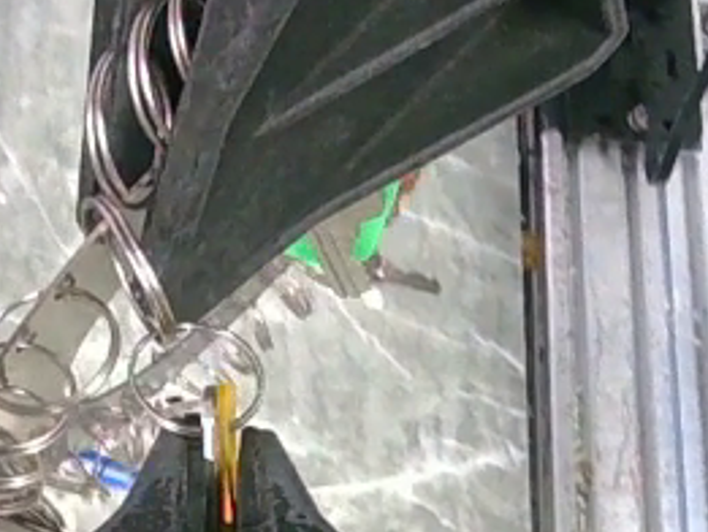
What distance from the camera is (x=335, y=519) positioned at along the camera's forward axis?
1.536ft

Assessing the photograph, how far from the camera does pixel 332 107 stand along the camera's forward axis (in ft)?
0.510

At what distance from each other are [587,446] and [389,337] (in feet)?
0.342

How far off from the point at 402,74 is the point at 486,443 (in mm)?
354

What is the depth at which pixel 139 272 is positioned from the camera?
0.156m

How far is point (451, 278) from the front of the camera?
1.693 feet

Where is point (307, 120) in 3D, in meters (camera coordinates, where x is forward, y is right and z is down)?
(0.153, -0.007, -0.021)

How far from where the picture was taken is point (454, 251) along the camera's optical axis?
520 mm

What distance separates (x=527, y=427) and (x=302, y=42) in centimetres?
38.2

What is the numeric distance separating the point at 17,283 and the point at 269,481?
0.388 metres

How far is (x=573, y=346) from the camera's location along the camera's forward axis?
51.7 centimetres

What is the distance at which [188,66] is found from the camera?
0.497 feet

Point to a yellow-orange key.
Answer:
(229, 481)

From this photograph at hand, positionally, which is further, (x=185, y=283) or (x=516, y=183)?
(x=516, y=183)

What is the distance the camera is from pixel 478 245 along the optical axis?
524mm

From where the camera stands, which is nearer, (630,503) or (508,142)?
(630,503)

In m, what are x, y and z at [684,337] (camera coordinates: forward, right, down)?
(0.525, 0.157, 0.035)

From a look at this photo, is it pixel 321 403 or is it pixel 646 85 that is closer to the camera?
pixel 321 403
